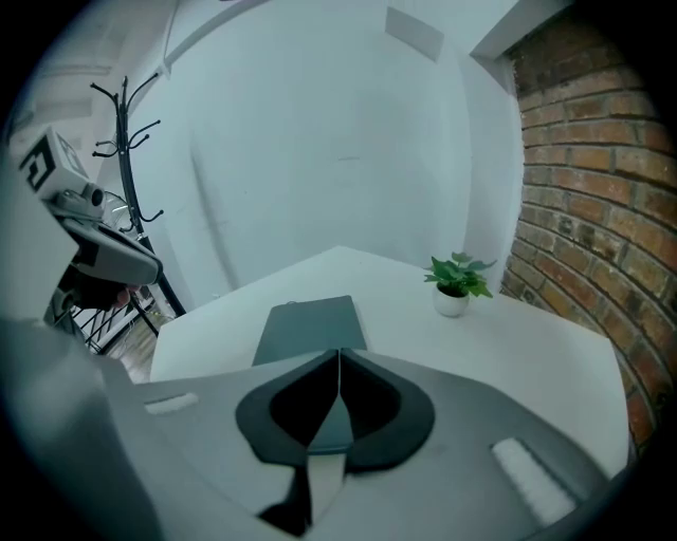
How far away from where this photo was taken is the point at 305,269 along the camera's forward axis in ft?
1.451

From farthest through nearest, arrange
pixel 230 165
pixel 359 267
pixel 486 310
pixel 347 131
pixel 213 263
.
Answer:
pixel 213 263 → pixel 230 165 → pixel 347 131 → pixel 359 267 → pixel 486 310

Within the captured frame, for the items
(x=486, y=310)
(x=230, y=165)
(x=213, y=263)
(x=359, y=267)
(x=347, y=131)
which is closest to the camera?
(x=486, y=310)

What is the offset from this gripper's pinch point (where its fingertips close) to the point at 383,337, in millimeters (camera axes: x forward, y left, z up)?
(112, -71, -45)

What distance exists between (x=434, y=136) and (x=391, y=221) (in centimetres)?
35.5

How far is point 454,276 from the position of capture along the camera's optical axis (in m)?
0.194

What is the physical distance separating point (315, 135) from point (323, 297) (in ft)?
1.910

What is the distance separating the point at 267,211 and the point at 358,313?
0.620m

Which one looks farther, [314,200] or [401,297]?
[314,200]

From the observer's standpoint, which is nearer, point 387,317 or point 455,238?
point 387,317

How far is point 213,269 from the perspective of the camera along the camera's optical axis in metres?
0.878

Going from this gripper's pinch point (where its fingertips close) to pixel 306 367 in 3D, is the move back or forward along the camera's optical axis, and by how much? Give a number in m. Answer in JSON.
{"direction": "back", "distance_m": 0.024}

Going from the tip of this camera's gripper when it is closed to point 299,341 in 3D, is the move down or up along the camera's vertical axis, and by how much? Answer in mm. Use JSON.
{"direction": "down", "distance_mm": 43}

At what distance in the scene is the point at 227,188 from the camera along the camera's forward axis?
0.625 m

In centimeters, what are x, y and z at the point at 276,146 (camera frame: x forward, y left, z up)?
(52.2, 24.9, 49.3)

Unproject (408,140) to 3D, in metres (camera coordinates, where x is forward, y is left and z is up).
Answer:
(0.448, -0.244, 0.458)

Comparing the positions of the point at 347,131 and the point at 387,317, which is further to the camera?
the point at 347,131

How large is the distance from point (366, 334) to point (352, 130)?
2.100ft

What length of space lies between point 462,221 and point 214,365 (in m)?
0.709

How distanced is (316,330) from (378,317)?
0.103m

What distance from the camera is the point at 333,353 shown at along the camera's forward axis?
0.103 meters

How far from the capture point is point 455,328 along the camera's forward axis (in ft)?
0.682

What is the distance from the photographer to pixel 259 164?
562mm

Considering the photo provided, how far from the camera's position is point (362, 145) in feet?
1.595

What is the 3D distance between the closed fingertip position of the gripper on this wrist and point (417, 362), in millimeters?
141

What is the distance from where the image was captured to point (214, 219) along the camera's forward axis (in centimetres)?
71.1

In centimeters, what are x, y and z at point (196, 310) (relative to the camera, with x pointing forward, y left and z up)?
(31.2, 35.2, -9.9)
